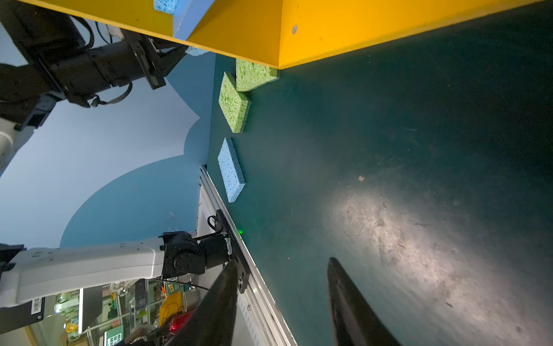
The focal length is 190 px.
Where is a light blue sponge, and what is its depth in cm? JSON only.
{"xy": [229, 165], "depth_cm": 43.9}
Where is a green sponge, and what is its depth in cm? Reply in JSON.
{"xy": [235, 102], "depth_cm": 37.8}
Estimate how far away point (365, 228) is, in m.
0.189
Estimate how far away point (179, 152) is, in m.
0.656
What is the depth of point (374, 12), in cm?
16.5
